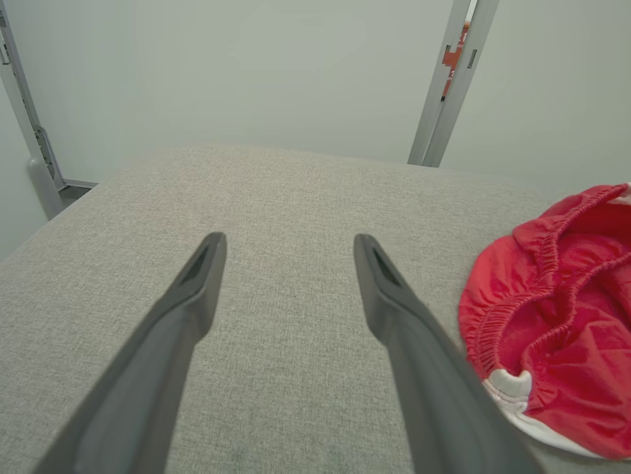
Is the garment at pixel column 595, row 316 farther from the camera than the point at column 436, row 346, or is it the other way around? The garment at pixel column 595, row 316.
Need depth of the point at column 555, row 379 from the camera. Around 199 mm.
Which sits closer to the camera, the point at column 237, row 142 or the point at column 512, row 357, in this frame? The point at column 512, row 357.
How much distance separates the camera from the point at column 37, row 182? Around 607 mm.
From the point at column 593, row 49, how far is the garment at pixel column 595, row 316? Around 672 mm.
